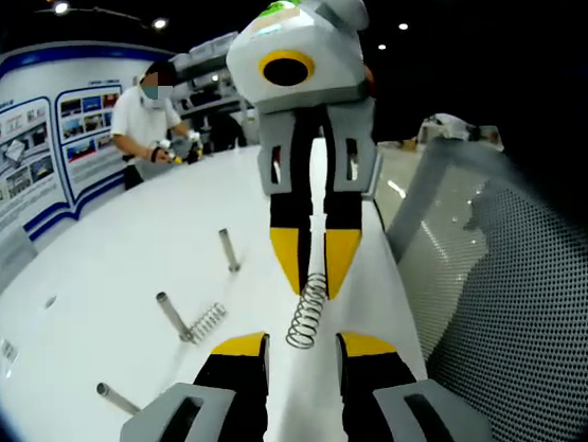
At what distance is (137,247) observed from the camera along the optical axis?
37.6cm

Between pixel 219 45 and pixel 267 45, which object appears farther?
pixel 219 45

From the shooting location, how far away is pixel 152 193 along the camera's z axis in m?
0.795

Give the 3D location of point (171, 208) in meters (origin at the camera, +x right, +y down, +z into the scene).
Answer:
(-0.346, -0.038, 0.565)

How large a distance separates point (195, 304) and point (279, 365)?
0.128 metres

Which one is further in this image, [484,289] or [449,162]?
[449,162]

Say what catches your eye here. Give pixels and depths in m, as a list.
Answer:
- person [148,116]: 1.057 m

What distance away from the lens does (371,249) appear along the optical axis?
293 millimetres

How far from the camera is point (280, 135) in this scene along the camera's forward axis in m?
0.143

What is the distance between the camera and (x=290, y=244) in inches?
5.50

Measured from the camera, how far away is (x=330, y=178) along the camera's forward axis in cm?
13.6

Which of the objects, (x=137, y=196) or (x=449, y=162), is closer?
(x=449, y=162)

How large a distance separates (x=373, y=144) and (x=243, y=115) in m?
2.240

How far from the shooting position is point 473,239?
18.4cm

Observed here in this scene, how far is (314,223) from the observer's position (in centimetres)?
37.9

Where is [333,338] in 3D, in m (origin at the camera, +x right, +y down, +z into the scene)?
(0.035, 0.105, 0.178)

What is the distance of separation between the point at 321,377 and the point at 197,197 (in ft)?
1.933

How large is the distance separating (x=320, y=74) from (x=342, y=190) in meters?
0.067
